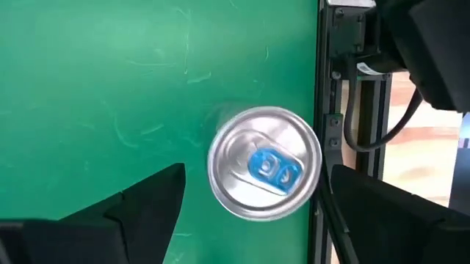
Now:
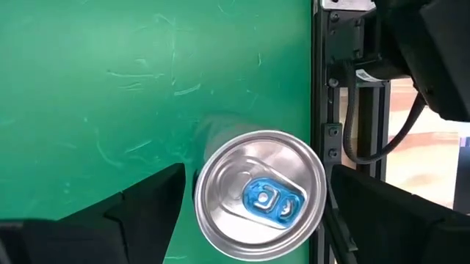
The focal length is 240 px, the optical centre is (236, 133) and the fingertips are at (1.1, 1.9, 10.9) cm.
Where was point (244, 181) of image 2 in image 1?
[250, 152]
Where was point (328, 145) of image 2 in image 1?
[329, 135]
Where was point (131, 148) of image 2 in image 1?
[145, 131]
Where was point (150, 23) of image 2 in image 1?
[167, 16]
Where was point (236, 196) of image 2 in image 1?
[243, 164]
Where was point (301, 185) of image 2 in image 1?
[299, 157]
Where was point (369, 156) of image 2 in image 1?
[368, 144]
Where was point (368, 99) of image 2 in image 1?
[369, 92]
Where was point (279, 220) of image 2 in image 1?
[279, 187]
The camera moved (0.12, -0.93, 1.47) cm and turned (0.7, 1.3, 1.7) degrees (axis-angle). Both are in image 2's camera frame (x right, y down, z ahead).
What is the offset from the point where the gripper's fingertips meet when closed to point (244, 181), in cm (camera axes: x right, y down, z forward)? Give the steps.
In image 1: (250, 152)
Lens distortion: small
With the camera's turn undone = (250, 152) rotated by (-0.7, -1.3, -1.7) degrees = (245, 155)
Parallax in y = 155 - 181 = -26 px
Pixels from centre = 155 - 133 = 22 px
Depth = (focal length * move down - pixels from centre * move ahead) / parallax = (240 * (-0.93) - 22 * 1.47) / (-26) = (-223.2 - 32.34) / (-26) = -255.54 / (-26) = 9.8 cm
Right of the camera = (x - centre x) * depth / focal length = (244 - 236) * 9.8 / 240 = 0.3 cm
Down from the camera = (y - centre y) * depth / focal length = (181 - 133) * 9.8 / 240 = 2.0 cm
Offset = (right, down, depth) - fingertips = (0.3, 2.0, 9.8) - (1.1, 1.9, 10.9) = (-0.8, 0.1, -1.1) cm
Between the fingers? yes
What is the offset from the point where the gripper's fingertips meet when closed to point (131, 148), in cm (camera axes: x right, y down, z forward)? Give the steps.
In image 1: (145, 131)
Lens distortion: small
With the camera's turn undone = (145, 131) rotated by (-0.7, -1.3, -1.7) degrees = (139, 137)
Parallax in y = 137 - 148 = -11 px
Pixels from centre = 137 - 133 = 4 px
Depth = (focal length * move down - pixels from centre * move ahead) / parallax = (240 * (-0.93) - 4 * 1.47) / (-11) = (-223.2 - 5.88) / (-11) = -229.08 / (-11) = 20.8 cm
Right of the camera = (x - centre x) * depth / focal length = (131 - 236) * 20.8 / 240 = -9.1 cm
Down from the camera = (y - centre y) * depth / focal length = (148 - 133) * 20.8 / 240 = 1.3 cm
Offset = (right, down, depth) - fingertips = (-9.1, 1.3, 20.8) - (1.1, 1.9, 10.9) = (-10.2, -0.6, 9.9) cm
Between the fingers? no
